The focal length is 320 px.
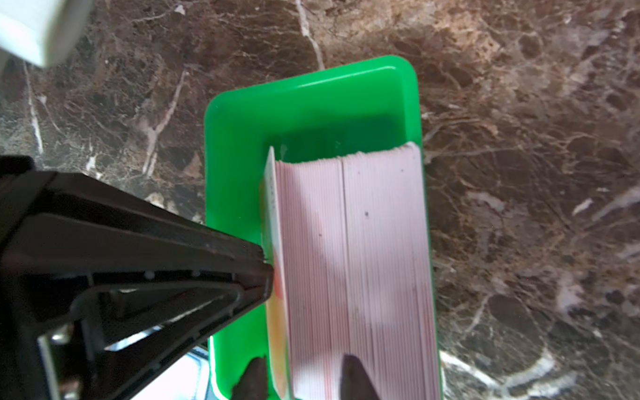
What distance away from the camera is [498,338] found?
147mm

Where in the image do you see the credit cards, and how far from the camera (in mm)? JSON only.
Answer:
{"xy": [371, 271], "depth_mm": 117}

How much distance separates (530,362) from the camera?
0.470 ft

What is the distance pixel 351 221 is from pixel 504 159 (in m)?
0.082

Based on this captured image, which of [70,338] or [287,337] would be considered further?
[287,337]

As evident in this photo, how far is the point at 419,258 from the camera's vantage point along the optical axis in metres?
0.112

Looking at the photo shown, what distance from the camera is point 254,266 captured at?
0.393ft

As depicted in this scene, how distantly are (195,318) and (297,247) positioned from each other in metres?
0.043

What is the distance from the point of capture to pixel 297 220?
0.125 m

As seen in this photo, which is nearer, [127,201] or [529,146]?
[127,201]

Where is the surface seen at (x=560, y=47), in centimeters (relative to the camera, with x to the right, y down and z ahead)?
(10.6, -6.3, 14.6)

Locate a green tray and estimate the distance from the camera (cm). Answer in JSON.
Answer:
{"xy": [313, 82], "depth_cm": 13.3}

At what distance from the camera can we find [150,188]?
205mm

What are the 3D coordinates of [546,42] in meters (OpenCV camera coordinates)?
(0.102, -0.066, 0.148)

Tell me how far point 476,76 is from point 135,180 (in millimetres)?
213

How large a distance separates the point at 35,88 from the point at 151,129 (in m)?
0.134

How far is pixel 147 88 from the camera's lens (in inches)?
8.30

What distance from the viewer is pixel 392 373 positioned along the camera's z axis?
11.4cm
